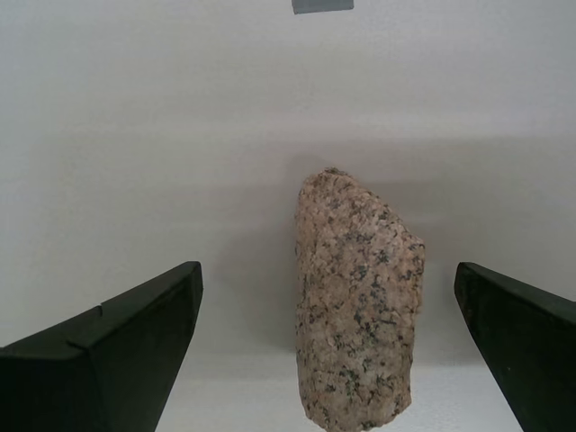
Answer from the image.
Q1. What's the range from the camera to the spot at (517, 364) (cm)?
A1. 8.1

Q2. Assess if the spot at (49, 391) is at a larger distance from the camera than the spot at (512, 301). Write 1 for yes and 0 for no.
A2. 0

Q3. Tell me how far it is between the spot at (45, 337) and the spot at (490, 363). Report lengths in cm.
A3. 10.0

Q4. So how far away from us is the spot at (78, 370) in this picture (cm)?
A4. 5.6

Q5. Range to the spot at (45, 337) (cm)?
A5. 6.1

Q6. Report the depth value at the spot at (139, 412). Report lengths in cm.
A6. 7.4

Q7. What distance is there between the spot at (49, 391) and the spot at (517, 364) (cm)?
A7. 9.2

